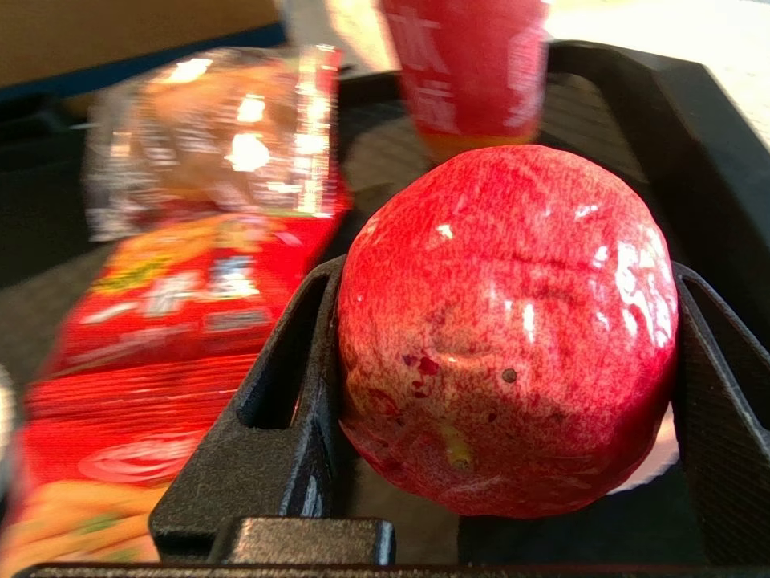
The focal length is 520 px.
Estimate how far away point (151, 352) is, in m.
0.18
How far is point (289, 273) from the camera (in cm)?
20.2
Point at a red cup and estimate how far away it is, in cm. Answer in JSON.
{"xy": [470, 46], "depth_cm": 20.4}
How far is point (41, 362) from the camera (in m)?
0.22
